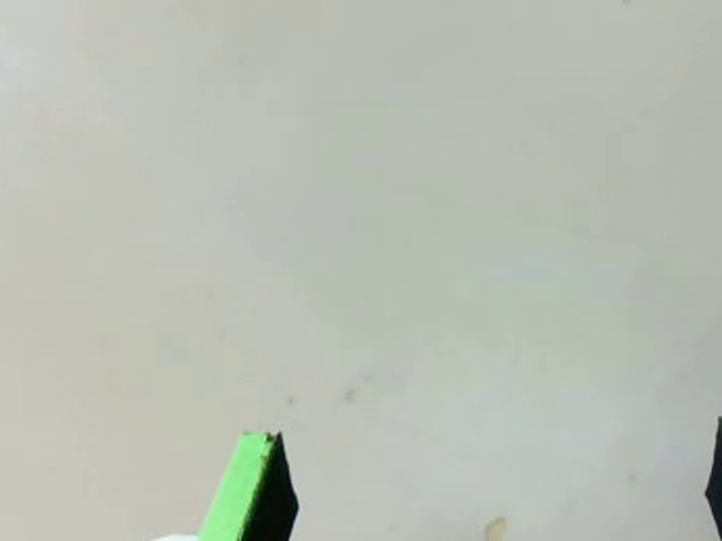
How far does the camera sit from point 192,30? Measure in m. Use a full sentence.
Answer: The distance between the lens and point 192,30 is 0.415 metres.
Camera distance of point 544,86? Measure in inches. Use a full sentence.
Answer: Point 544,86 is at a depth of 12.2 inches.
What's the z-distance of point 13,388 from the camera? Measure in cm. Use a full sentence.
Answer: The distance between the lens and point 13,388 is 36.9 centimetres.
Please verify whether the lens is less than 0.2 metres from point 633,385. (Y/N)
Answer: N
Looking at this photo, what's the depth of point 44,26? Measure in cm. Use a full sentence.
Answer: The estimated depth of point 44,26 from the camera is 48.9 centimetres.
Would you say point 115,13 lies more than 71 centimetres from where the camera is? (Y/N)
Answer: N
